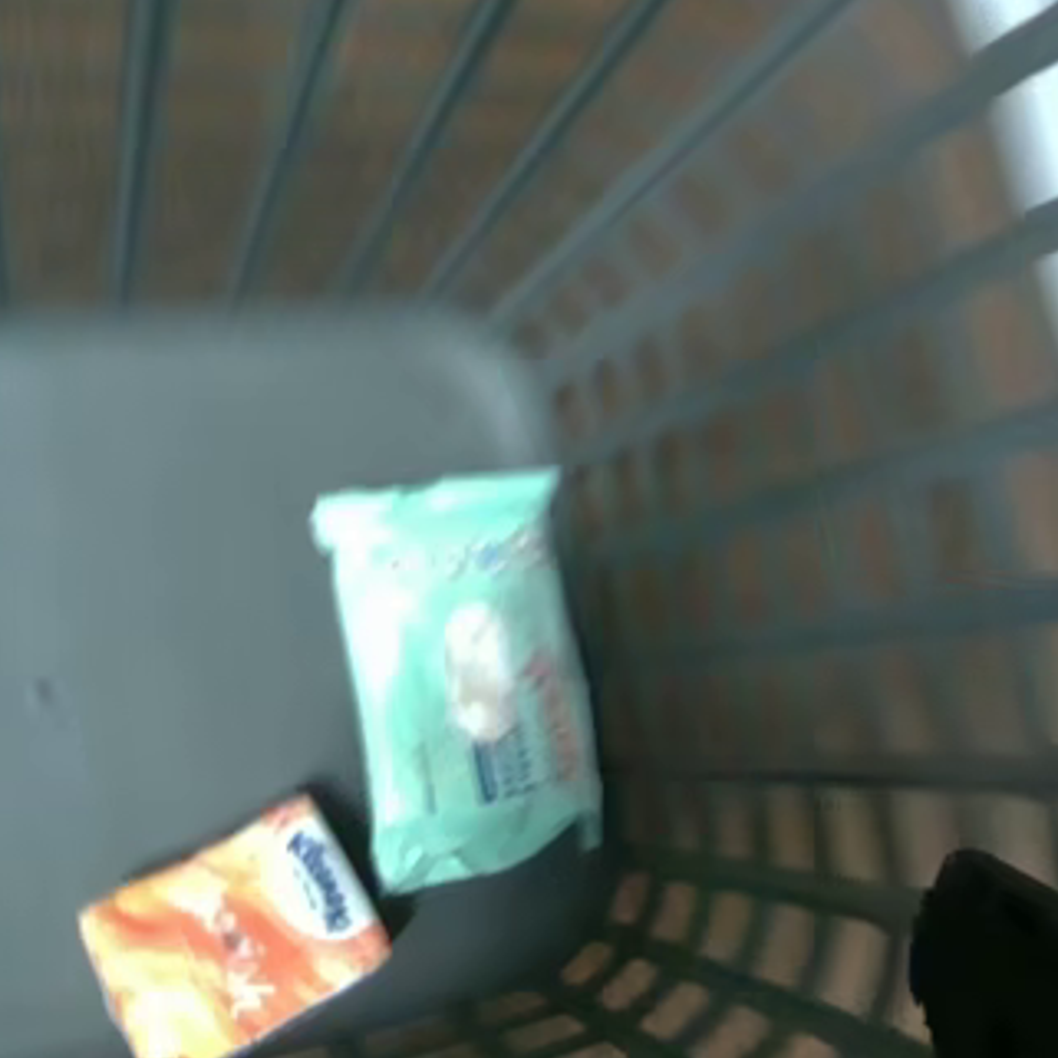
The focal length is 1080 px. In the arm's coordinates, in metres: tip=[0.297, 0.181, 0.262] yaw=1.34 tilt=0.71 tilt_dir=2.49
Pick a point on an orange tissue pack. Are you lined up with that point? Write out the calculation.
Orange tissue pack: at (235, 940)
Where the gripper would land, going straight down: (124, 782)
Error right in the image ≈ 0.031 m
Error up in the image ≈ -0.043 m
Image right, in the arm's axes = (cos(yaw), sin(yaw)) = (cos(1.34), sin(1.34)) = (0.229, 0.973)
Image up, in the arm's axes = (-sin(yaw), cos(yaw)) = (-0.973, 0.229)
Move = error right * image right + error up * image up = 0.031 * (0.229, 0.973) + (-0.043) * (-0.973, 0.229) = (0.049, 0.020) m
Goal = tip + move = (0.297, 0.181) + (0.049, 0.020) = (0.346, 0.201) m
Length of the move = sqrt(0.049^2 + 0.020^2) = 0.053 m
Lined up (within 0.02 m)? 0.053 >= 0.02, so no
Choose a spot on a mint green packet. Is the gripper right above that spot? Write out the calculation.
Mint green packet: at (459, 680)
Where the gripper would land, going straight down: (124, 782)
Error right in the image ≈ 0.099 m
Error up in the image ≈ 0.032 m
Image right, in the arm's axes = (cos(yaw), sin(yaw)) = (cos(1.34), sin(1.34)) = (0.229, 0.973)
Image up, in the arm's axes = (-sin(yaw), cos(yaw)) = (-0.973, 0.229)
Move = error right * image right + error up * image up = 0.099 * (0.229, 0.973) + 0.032 * (-0.973, 0.229) = (-0.008, 0.104) m
Goal = tip + move = (0.297, 0.181) + (-0.008, 0.104) = (0.289, 0.285) m
Length of the move = sqrt((-0.008)^2 + 0.104^2) = 0.104 m
Lined up (within 0.02 m)? 0.104 >= 0.02, so no
